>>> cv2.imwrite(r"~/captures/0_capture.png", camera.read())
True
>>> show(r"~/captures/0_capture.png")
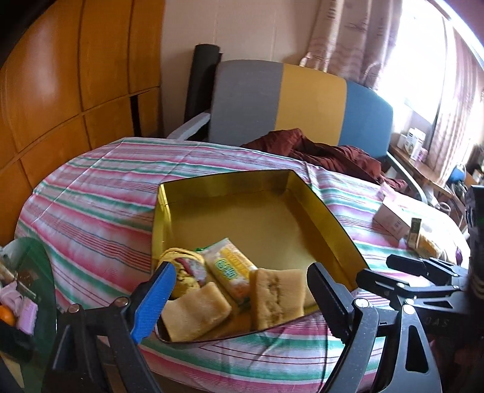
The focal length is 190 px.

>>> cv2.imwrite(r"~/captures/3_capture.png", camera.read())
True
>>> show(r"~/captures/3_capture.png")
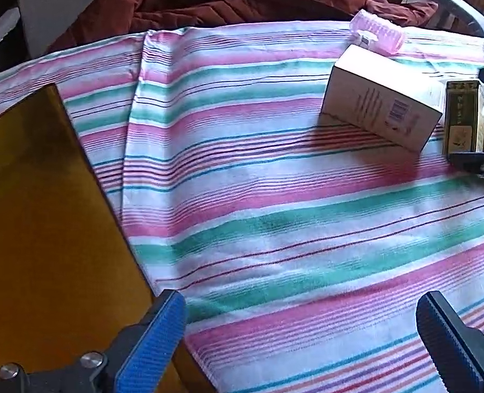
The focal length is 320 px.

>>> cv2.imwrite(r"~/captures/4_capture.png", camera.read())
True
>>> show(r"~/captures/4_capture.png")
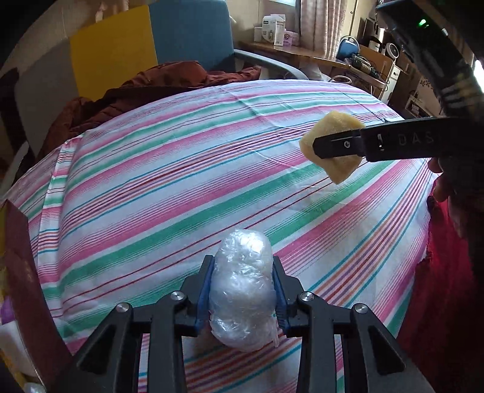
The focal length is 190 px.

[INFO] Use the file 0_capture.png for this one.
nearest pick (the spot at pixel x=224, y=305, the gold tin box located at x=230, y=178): spot at pixel x=224, y=305
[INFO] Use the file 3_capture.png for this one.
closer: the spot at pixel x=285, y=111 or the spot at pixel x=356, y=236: spot at pixel x=356, y=236
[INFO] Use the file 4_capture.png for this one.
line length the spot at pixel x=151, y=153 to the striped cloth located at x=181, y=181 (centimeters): 7
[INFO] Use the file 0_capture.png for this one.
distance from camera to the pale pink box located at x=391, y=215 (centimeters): 33
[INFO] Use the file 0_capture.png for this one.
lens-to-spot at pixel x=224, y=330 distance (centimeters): 19
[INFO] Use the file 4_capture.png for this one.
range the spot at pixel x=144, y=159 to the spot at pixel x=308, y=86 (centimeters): 42
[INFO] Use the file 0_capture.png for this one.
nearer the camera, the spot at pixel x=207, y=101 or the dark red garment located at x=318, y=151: dark red garment located at x=318, y=151
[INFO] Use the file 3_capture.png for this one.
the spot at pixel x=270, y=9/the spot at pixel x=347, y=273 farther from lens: spot at pixel x=270, y=9
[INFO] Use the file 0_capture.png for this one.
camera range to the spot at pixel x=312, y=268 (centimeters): 10
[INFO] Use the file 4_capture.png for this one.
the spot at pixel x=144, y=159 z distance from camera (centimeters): 20
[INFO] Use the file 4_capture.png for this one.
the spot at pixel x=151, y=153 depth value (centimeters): 20
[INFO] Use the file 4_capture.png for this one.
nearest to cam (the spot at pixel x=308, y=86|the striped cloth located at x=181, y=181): striped cloth located at x=181, y=181
